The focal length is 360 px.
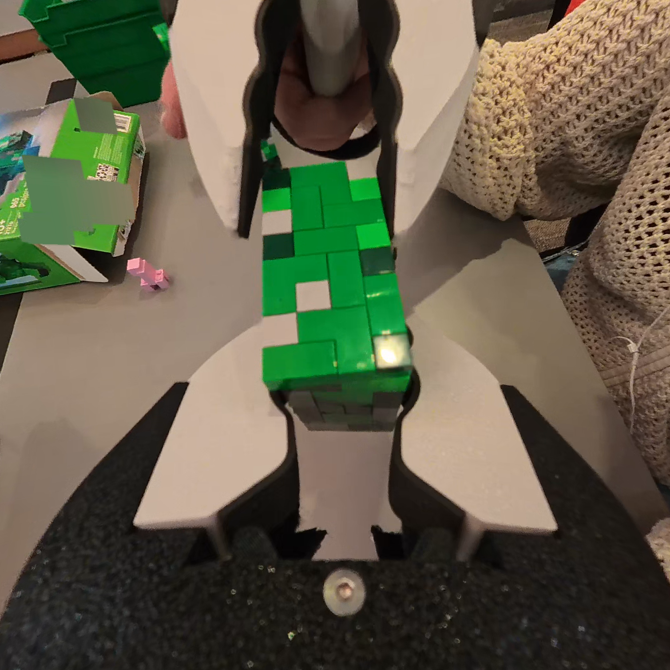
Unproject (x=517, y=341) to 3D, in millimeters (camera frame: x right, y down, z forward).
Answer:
(165, 6, 317)

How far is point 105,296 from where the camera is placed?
0.405 metres

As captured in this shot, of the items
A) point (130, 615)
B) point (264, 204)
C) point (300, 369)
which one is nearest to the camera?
point (130, 615)

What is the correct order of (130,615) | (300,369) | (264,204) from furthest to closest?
(264,204) → (300,369) → (130,615)

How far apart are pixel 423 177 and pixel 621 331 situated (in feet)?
1.081

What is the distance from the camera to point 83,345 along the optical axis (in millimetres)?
380

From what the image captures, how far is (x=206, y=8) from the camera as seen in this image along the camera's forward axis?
9.6 centimetres

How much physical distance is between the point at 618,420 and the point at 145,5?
26.95 inches

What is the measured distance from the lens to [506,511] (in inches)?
2.46

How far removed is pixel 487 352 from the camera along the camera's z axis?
31.6 cm

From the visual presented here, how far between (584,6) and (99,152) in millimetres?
486

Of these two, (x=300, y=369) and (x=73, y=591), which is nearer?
(x=73, y=591)

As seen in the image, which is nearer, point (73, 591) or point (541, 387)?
point (73, 591)

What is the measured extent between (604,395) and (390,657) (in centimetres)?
32.3

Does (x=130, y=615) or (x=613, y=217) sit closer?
(x=130, y=615)

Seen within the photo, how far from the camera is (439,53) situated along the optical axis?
0.096m

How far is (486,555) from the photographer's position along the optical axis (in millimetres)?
60

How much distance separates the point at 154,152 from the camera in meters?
0.509

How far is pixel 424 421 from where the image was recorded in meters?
0.081

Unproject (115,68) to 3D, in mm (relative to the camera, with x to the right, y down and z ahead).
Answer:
(-305, -371, 514)

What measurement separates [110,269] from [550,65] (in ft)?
1.547

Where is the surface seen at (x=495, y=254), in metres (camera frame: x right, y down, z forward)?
(0.163, -0.081, 0.361)

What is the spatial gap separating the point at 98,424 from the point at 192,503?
34.0cm
